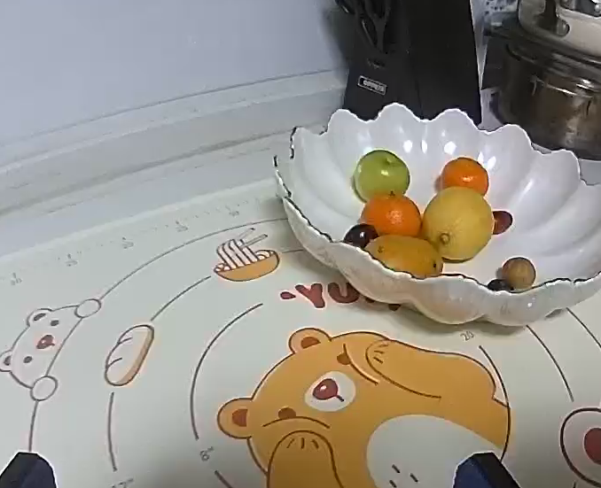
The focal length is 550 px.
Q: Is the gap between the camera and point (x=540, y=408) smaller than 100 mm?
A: no
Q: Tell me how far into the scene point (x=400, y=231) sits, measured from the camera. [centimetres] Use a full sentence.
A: The estimated depth of point (x=400, y=231) from the camera is 40.9 cm.
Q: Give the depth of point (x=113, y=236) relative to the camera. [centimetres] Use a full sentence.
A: The camera is separated from point (x=113, y=236) by 45.2 cm.
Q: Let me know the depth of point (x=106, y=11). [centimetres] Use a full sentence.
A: In this image, the depth of point (x=106, y=11) is roughly 46.7 cm.
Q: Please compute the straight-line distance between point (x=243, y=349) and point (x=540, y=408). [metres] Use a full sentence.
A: The Euclidean distance from point (x=243, y=349) to point (x=540, y=408) measures 0.197 m.
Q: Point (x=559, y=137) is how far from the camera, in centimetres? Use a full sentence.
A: Looking through the camera, point (x=559, y=137) is about 63.5 cm away.
